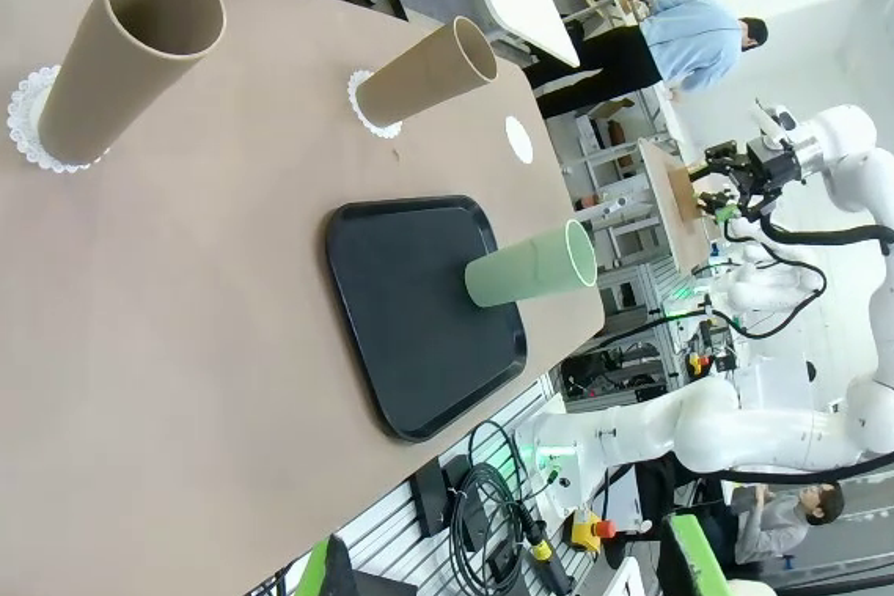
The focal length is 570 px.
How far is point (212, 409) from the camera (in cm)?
41.8
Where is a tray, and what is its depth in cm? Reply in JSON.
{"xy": [437, 353], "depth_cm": 67.0}
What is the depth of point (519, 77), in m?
1.084
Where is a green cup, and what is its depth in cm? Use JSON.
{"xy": [556, 261], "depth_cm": 67.5}
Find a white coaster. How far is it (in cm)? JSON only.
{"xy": [385, 132], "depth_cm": 66.6}
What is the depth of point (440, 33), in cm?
55.4
